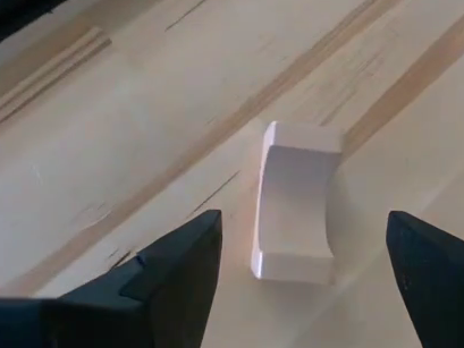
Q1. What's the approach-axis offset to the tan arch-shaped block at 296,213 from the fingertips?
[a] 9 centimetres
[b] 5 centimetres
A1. b

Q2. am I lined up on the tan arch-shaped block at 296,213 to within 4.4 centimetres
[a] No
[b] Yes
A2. b

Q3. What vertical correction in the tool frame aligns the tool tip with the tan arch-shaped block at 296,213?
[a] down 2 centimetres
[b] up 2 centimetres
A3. a

